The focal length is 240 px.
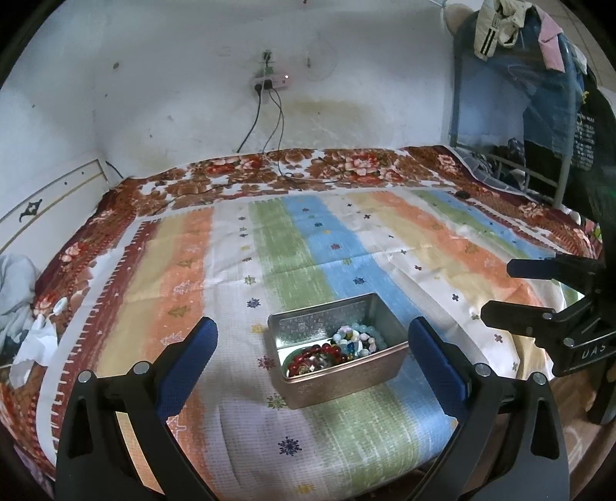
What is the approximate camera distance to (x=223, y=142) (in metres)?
1.032

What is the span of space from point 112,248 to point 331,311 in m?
0.647

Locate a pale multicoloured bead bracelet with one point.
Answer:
(360, 339)

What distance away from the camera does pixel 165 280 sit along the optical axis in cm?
40.8

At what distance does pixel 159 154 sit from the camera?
95.6 centimetres

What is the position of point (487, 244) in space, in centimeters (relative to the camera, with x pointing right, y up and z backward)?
(48.1, 2.7, -52.1)

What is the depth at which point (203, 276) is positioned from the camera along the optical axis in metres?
0.422

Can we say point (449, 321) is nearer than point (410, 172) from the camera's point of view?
Yes

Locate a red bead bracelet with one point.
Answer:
(308, 357)

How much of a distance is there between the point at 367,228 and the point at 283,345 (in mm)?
389

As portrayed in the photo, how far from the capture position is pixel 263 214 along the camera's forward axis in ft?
2.184

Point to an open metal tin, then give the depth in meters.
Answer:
[308, 326], 0.291 meters

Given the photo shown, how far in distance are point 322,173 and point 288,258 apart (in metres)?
0.651

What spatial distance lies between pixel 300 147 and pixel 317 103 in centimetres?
25.7

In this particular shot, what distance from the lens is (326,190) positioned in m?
0.848

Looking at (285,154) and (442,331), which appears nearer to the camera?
(442,331)

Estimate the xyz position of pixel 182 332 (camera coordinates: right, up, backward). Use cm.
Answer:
(-19.5, -11.7, -30.4)

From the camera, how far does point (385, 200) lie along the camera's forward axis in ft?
2.564

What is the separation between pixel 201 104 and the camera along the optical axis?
2.927ft

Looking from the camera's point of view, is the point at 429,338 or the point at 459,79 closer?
the point at 429,338
